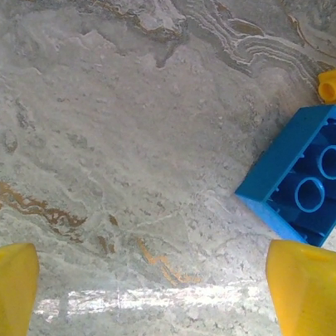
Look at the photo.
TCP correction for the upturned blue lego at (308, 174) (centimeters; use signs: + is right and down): (+6.1, -0.5)
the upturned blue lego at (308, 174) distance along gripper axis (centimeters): 3.8
